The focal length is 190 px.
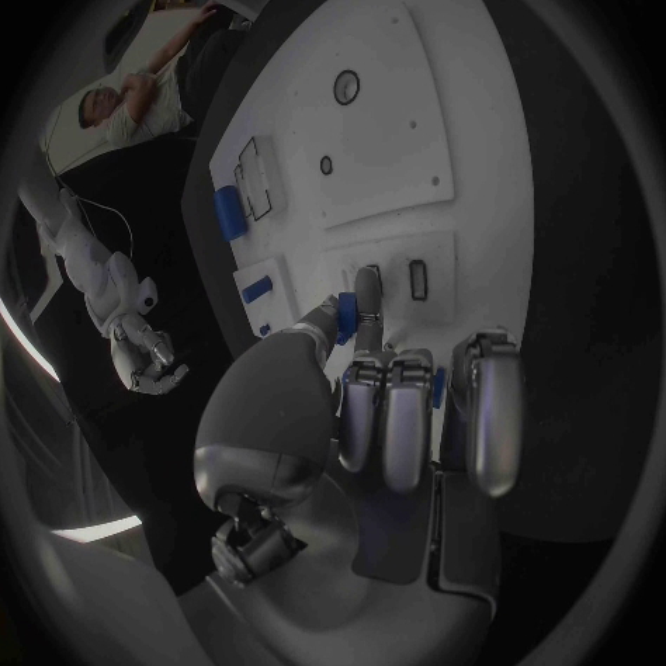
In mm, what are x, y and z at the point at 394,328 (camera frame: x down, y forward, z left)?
(-3, 167, -54)

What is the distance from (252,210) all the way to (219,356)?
1.42 m

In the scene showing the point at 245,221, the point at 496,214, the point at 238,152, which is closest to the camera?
the point at 496,214

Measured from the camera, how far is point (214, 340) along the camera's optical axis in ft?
4.29

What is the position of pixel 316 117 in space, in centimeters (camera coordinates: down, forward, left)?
(-13.6, 11.5, 1.3)

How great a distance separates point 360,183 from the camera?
0.395ft

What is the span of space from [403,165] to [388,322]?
104 millimetres

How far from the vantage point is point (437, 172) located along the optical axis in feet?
0.29

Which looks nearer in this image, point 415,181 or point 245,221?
point 415,181

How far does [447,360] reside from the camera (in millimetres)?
143

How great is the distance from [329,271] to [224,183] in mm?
228

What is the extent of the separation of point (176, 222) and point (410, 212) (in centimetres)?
146.2

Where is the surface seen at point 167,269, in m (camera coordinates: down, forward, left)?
(-0.336, 0.966, 1.085)

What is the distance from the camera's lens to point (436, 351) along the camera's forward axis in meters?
0.15

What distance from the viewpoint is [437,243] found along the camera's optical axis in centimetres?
10.6

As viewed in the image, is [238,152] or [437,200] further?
[238,152]

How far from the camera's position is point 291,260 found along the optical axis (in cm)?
21.7

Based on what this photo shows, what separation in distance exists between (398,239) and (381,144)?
53 mm

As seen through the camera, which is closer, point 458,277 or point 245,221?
point 458,277

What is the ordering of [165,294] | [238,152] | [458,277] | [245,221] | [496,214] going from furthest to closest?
1. [165,294]
2. [245,221]
3. [238,152]
4. [458,277]
5. [496,214]

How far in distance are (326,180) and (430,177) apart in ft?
0.27

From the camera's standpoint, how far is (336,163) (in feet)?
0.41

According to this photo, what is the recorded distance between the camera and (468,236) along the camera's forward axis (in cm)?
9.8
